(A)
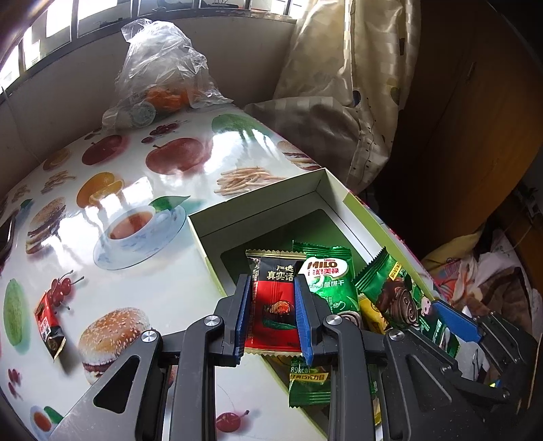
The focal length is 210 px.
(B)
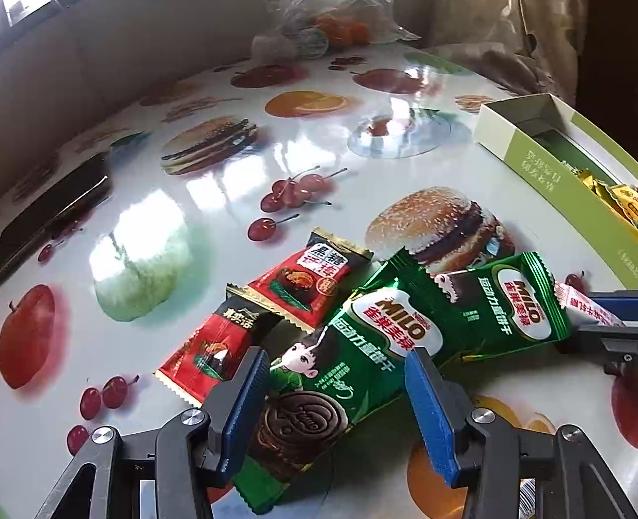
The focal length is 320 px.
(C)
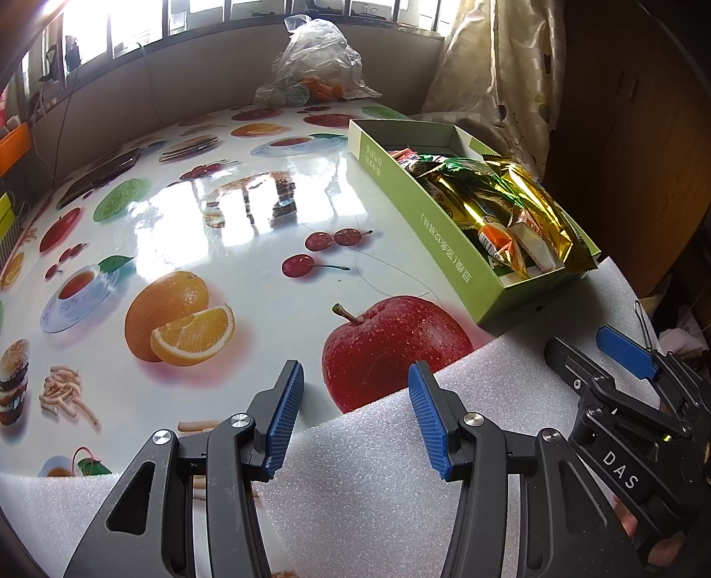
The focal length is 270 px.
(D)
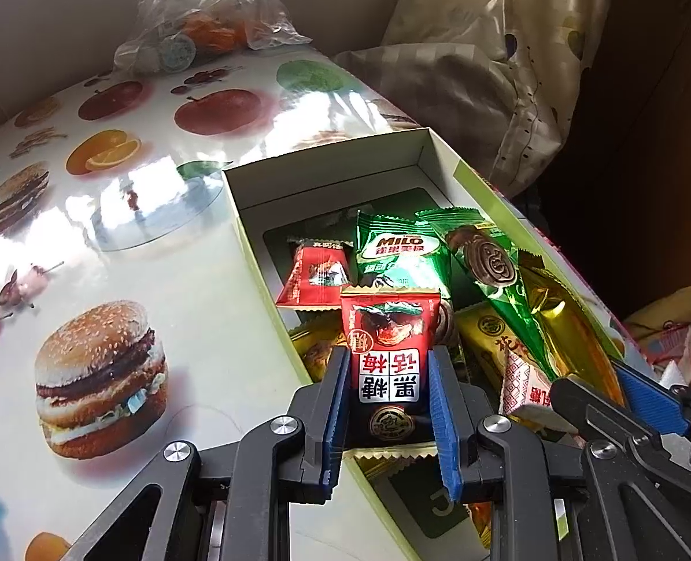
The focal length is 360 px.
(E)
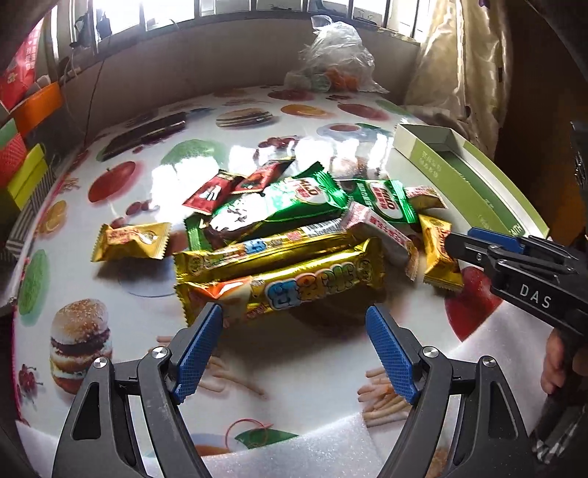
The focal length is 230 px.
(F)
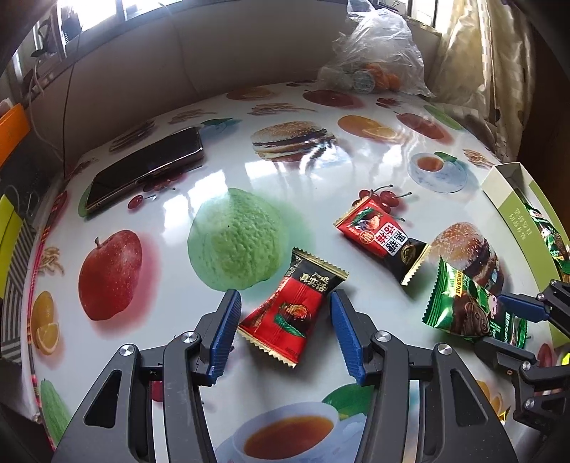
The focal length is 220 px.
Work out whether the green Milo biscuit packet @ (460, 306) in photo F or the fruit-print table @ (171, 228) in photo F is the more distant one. fruit-print table
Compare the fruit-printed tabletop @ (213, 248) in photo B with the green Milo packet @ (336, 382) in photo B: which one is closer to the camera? green Milo packet
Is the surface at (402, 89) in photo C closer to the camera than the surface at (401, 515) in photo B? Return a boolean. false
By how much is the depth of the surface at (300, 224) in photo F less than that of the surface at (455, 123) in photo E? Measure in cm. 33.5
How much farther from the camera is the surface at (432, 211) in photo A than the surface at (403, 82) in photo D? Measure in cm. 16.4
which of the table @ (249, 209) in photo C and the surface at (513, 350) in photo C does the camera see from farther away table @ (249, 209) in photo C
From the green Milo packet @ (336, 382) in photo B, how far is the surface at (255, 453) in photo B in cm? 4.3
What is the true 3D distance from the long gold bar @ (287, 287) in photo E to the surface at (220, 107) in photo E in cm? 39.1
